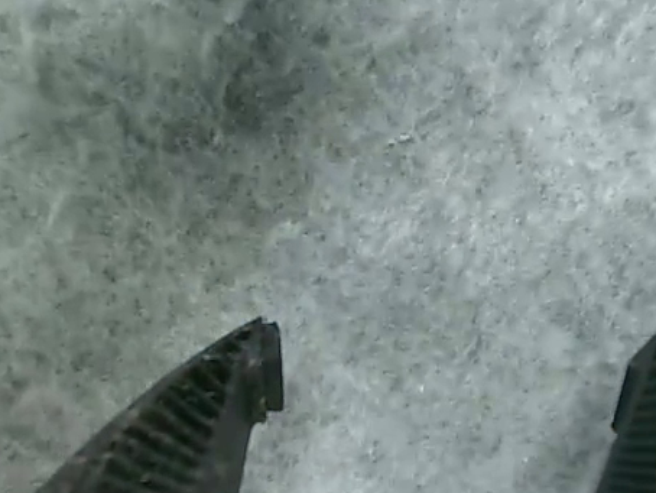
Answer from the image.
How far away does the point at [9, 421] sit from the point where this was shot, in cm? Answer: About 14.5 cm.
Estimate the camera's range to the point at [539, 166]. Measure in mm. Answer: About 137 mm.
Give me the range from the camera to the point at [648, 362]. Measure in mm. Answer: About 114 mm.
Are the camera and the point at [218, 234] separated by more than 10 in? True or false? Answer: False.
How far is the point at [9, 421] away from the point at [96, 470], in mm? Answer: About 67 mm.
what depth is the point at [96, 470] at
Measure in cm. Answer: About 9.0 cm.
